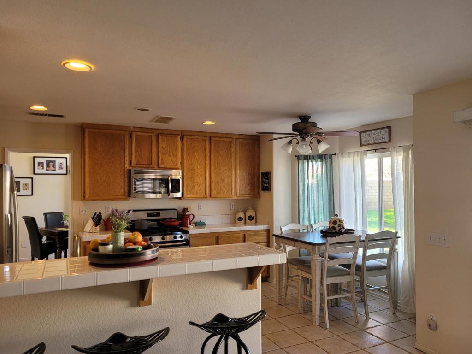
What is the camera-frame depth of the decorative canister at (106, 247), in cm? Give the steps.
Edges: (98, 247), (113, 247)
Real span parallel to the image plane ≈ 8.3 cm
Span in pixels = 113 − 98 = 15 px
Focal length ≈ 350 px
Depth = focal length × real span ÷ span in pixels = 350 × 8.3 ÷ 15 = 193.7 cm
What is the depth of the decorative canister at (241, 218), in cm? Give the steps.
Edges: (240, 210), (240, 224)
Real span parallel to the image plane ≈ 25.8 cm
Span in pixels = 224 − 210 = 14 px
Depth = focal length × real span ÷ span in pixels = 350 × 25.8 ÷ 14 = 645.0 cm
